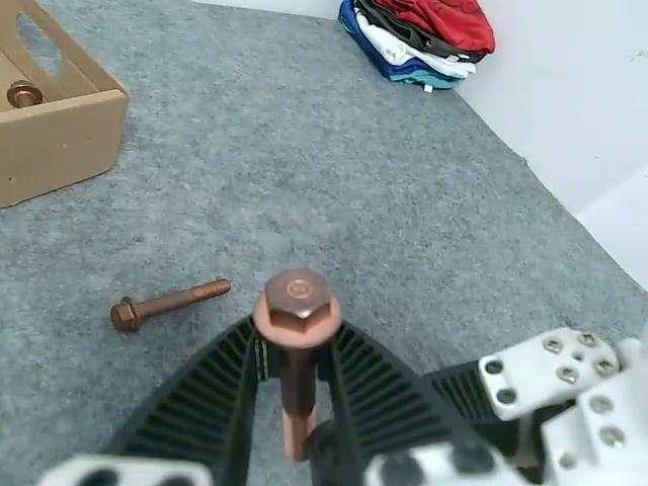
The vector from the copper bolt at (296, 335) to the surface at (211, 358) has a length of 0.8in.
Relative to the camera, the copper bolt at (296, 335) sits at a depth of 4.2in.
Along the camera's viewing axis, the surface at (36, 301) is 9.8in out.
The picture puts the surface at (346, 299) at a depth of 13.9in.
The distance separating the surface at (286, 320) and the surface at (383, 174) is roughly 15.3in.
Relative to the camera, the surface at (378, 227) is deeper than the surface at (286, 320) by 12.5in.
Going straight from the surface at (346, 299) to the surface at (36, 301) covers 8.0in.
